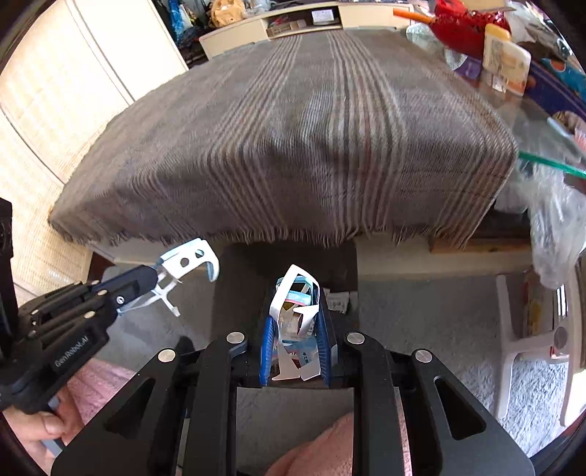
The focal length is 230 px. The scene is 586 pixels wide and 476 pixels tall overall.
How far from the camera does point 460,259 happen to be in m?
0.394

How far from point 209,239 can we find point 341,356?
291mm

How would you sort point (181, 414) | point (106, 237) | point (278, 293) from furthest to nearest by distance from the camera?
point (106, 237) → point (278, 293) → point (181, 414)

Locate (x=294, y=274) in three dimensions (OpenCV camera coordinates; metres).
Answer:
(0.001, 0.016, 0.108)

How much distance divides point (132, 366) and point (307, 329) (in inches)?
28.92

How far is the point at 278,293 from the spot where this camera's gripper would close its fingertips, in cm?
3.2

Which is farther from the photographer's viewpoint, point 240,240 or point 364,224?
point 240,240

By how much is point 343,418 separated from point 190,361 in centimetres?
38.5

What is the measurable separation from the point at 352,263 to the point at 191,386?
236mm

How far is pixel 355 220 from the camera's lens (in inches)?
9.48

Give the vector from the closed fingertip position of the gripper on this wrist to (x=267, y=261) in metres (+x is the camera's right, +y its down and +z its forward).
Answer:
(-0.034, -0.009, 0.168)

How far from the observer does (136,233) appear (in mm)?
330

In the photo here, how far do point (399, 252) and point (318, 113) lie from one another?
360 mm

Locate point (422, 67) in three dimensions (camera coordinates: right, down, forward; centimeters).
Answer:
(17.4, -23.2, 19.5)

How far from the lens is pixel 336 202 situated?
212 mm

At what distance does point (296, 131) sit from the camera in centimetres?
16.4

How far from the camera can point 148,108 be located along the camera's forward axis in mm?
398

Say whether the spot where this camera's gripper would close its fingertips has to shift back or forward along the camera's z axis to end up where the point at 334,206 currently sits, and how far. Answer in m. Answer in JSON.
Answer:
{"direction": "forward", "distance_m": 0.087}

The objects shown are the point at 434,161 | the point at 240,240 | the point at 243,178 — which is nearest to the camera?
the point at 434,161

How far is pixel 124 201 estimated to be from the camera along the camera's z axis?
0.800 ft

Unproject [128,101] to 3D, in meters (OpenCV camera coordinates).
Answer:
(-0.736, -0.622, 0.661)

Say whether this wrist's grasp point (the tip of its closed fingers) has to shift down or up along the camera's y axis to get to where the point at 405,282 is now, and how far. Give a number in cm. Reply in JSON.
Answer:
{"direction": "down", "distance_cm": 5.4}

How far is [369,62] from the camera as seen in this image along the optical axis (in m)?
0.222

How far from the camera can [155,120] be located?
0.306 meters

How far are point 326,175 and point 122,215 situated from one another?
0.306m

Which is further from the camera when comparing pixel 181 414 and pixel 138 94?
pixel 138 94

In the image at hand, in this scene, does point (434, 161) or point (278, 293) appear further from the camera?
point (434, 161)
